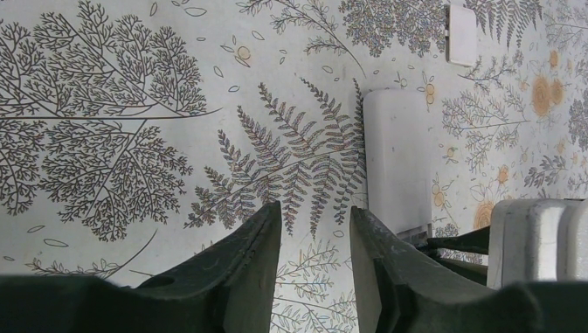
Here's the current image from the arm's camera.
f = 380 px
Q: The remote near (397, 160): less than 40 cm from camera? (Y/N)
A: Y.
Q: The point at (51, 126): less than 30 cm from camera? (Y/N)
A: Y.
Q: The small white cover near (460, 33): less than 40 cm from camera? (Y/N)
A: Y.
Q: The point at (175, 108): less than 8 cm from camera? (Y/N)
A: N.
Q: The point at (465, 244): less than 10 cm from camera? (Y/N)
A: N.
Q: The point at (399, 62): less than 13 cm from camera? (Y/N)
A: N.
